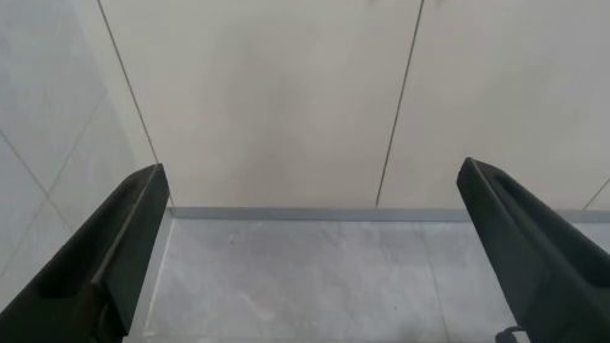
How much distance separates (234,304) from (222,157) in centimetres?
28.8

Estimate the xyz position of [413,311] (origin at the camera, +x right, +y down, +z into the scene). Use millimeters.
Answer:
(202, 263, 751)

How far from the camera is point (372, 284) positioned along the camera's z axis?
78.7 centimetres

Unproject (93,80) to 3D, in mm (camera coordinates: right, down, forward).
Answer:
(-284, -122, 532)

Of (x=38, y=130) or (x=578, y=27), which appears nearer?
(x=38, y=130)

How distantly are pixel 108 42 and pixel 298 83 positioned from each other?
9.78 inches

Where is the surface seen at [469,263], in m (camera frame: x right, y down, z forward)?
(0.334, 0.189, 0.827)

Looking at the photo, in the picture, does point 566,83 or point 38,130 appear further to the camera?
point 566,83

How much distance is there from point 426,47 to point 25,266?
20.90 inches

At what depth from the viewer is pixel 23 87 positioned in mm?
410

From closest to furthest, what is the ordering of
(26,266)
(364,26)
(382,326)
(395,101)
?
1. (26,266)
2. (364,26)
3. (395,101)
4. (382,326)

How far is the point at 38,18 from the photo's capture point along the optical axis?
43.0 cm

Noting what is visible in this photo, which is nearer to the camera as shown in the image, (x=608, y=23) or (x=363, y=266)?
(x=608, y=23)

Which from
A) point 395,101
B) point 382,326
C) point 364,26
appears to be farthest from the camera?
point 382,326

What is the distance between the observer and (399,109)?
0.60 m

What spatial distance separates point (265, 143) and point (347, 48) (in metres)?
0.20

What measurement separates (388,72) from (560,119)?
290 mm

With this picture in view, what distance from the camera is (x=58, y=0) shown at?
45.9 cm

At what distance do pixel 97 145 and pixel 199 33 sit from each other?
0.689 ft

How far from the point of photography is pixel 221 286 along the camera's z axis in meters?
0.77

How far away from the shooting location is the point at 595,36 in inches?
20.81

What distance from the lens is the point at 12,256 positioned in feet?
1.27

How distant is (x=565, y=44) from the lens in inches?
21.05
